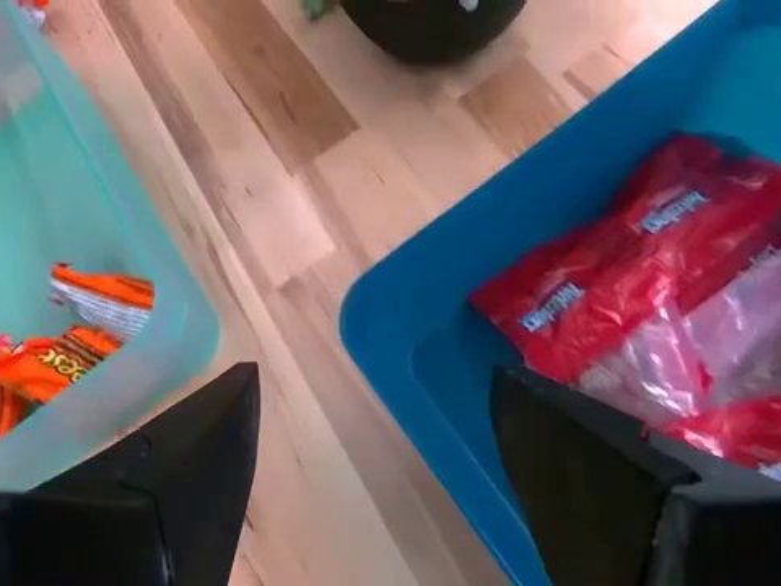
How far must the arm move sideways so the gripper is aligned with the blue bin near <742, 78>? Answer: It's 13.6 cm right.
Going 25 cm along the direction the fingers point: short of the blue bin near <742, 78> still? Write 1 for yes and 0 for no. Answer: 0
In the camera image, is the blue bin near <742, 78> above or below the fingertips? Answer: The blue bin near <742, 78> appears above the fingertips in the camera image.
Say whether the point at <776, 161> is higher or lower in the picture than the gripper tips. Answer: The point at <776, 161> is higher in the picture.
